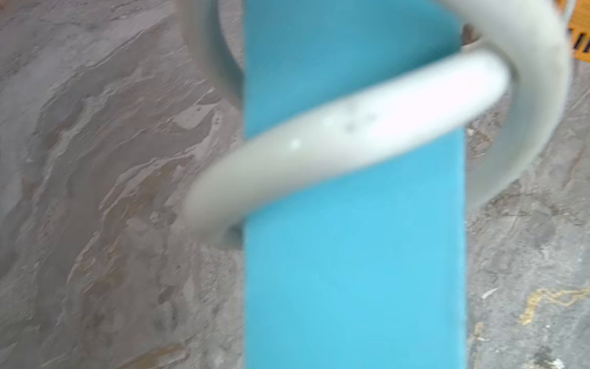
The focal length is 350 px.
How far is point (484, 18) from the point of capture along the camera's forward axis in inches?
1.75

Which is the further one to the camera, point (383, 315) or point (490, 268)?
point (490, 268)

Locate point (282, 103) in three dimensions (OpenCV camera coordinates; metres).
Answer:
(-0.001, -0.012, 0.058)

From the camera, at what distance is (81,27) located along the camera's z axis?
375 millimetres

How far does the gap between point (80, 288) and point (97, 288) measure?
0.041 ft

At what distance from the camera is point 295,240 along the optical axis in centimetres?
5.6

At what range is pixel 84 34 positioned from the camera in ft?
1.22

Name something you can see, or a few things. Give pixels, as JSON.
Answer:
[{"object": "white cord", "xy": [356, 125]}]

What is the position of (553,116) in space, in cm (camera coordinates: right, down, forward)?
(4.3, -1.1, 5.1)

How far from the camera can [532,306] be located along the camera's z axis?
23.1cm

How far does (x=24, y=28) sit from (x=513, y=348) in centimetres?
49.9

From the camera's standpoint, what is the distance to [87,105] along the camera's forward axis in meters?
0.34

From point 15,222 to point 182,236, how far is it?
13.2cm

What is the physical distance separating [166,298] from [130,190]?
9.0 centimetres

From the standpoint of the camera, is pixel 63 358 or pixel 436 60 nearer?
pixel 436 60

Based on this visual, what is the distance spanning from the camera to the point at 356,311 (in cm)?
5.3

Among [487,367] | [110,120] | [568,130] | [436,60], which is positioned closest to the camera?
[436,60]

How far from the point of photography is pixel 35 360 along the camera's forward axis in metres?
0.28
